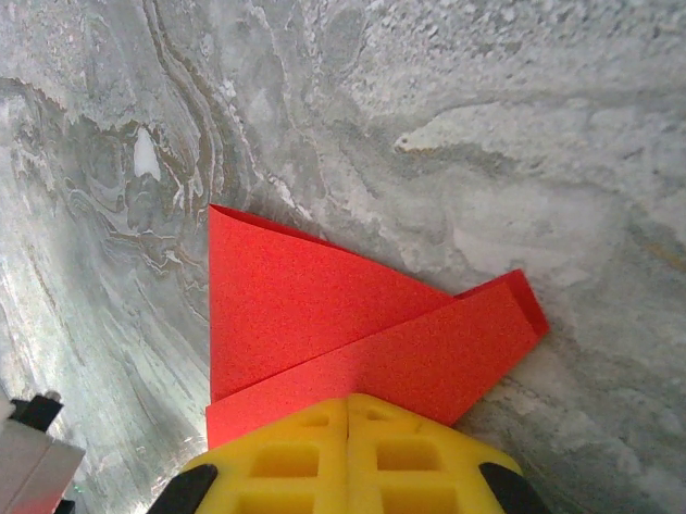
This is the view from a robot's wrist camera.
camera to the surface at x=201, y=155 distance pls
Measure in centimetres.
12.4
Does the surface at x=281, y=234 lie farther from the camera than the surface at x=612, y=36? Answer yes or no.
Yes.
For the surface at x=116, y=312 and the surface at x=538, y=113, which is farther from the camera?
surface at x=116, y=312
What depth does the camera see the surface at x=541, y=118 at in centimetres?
6.0
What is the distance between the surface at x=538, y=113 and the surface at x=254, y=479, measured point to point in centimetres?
6.6
